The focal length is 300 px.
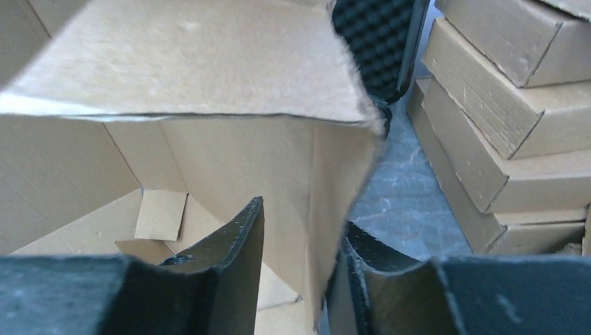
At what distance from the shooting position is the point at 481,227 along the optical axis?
30.4cm

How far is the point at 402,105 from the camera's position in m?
0.497

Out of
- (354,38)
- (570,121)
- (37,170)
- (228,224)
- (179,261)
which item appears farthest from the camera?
(354,38)

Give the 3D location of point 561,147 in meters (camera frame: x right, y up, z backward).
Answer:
(0.228, 0.018, -0.255)

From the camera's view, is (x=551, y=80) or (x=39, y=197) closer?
(x=551, y=80)

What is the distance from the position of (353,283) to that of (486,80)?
0.283 metres

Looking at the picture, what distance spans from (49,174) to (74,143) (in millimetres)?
35

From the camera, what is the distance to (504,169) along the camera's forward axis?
0.838 ft

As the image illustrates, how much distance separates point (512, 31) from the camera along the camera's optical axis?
9.68 inches

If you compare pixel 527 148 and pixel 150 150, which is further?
pixel 150 150

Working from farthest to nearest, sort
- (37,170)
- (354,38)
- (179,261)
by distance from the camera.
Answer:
(354,38) → (37,170) → (179,261)

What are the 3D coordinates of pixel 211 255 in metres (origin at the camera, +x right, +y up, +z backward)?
(-0.021, -0.022, -0.078)

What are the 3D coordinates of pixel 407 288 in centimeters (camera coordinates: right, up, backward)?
(1.7, -1.8, -4.4)

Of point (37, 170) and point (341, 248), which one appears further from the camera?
point (37, 170)

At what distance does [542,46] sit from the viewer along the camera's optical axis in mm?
220

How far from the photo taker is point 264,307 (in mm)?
282

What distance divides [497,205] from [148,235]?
347 mm

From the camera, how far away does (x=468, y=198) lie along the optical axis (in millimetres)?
321

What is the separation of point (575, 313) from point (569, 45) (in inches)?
10.62

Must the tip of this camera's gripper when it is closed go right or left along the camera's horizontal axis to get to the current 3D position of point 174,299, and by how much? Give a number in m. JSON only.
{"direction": "left", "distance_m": 0.018}

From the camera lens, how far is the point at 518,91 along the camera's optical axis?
245 millimetres

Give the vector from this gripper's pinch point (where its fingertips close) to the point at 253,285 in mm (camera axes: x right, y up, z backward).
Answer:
(-14, -27, 37)

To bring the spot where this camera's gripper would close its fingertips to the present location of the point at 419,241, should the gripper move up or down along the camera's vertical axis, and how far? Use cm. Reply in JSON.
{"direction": "down", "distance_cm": 6.5}

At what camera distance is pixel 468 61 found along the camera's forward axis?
0.293 metres

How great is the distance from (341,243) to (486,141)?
257 mm

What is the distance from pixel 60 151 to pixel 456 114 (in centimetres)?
39.0

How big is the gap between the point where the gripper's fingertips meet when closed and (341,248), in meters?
0.065
